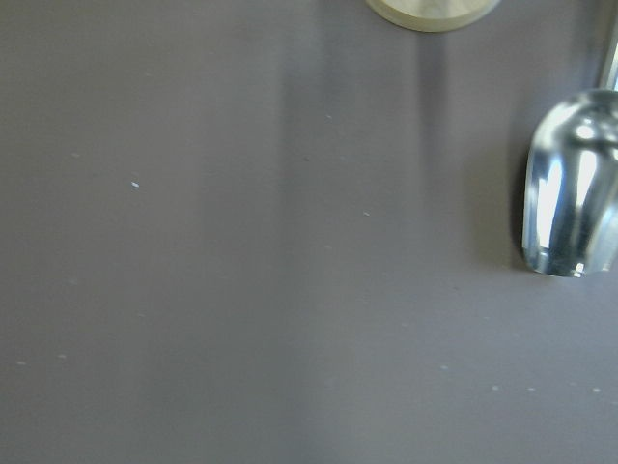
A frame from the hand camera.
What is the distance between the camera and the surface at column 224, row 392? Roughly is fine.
Its depth is about 359 millimeters.
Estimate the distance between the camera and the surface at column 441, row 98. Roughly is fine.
Roughly 394 millimeters.
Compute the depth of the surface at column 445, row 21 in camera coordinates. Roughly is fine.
395 millimeters from the camera.
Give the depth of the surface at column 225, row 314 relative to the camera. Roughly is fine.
Looks like 369 millimeters.
